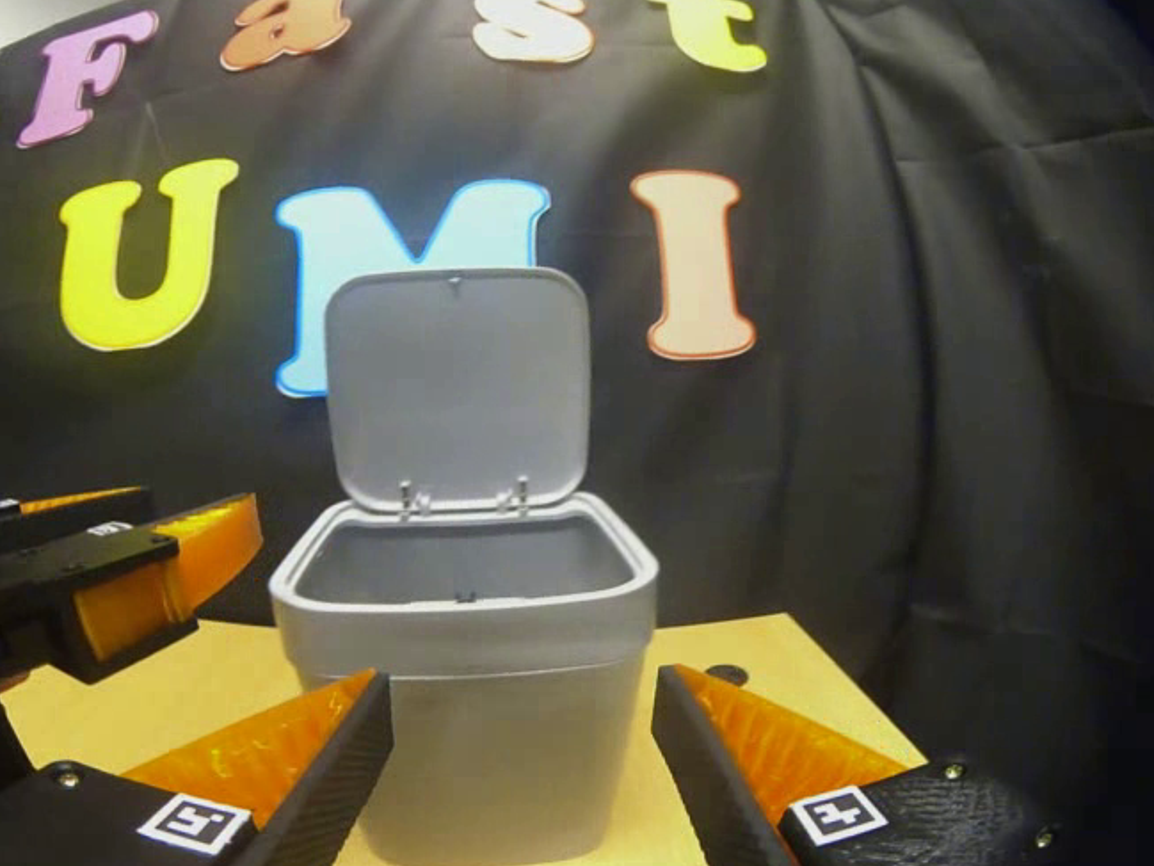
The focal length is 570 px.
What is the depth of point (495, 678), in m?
0.24
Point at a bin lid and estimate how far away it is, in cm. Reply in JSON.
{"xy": [456, 344], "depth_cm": 40.9}
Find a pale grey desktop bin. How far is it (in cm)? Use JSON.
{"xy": [472, 578], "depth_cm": 43.7}
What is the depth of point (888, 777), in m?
0.07
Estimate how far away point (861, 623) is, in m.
0.77
